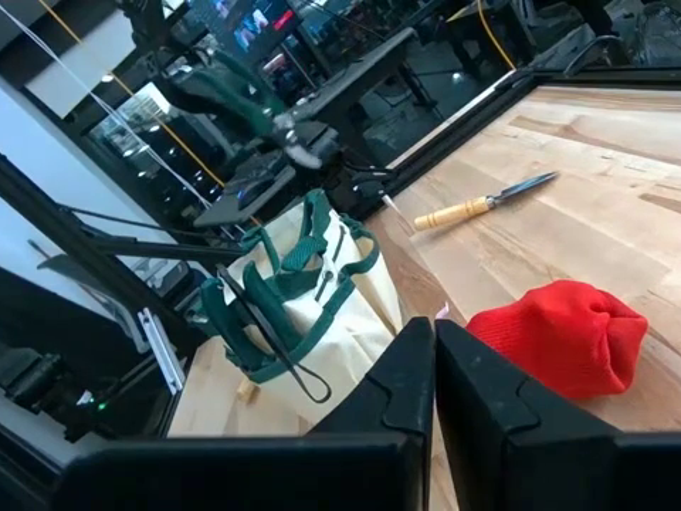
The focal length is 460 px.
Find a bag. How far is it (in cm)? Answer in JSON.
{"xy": [321, 293], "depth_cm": 33.3}
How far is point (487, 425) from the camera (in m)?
0.065
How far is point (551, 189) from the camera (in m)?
0.483
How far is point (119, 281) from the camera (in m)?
0.722
